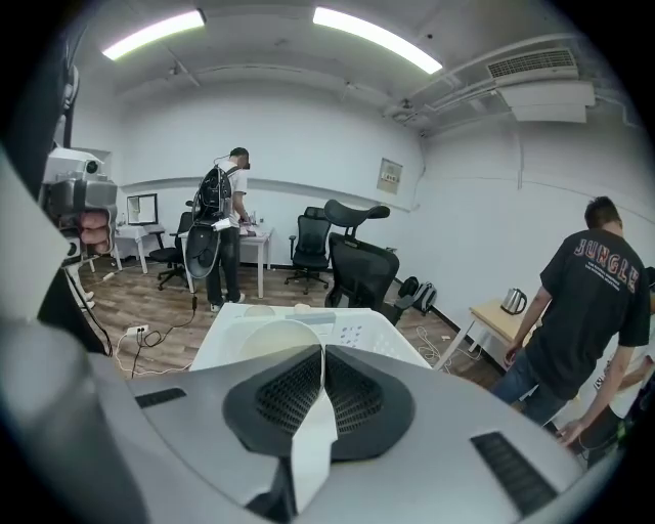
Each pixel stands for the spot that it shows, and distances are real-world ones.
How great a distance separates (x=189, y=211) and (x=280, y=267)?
184.6cm

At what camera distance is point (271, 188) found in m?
2.207

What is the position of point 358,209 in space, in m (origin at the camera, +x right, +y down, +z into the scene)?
(0.619, -1.077, 2.625)

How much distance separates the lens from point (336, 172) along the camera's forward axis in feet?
7.388

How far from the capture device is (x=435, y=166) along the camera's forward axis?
2137 millimetres

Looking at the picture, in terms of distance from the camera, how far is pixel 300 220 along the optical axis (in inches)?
91.81

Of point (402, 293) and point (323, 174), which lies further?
point (402, 293)

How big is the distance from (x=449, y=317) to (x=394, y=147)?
2996mm

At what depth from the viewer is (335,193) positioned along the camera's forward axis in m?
2.442

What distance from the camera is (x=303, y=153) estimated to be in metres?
2.036

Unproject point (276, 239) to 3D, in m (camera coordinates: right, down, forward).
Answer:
(-0.801, -0.504, 2.548)

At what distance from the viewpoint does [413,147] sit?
88.99 inches

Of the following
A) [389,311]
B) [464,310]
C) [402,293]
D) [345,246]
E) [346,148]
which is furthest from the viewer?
[402,293]

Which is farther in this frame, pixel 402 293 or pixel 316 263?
pixel 402 293

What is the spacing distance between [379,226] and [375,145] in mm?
1456

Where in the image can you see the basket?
[368,330]

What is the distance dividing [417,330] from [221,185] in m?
2.604

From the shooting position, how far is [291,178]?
7.092 feet
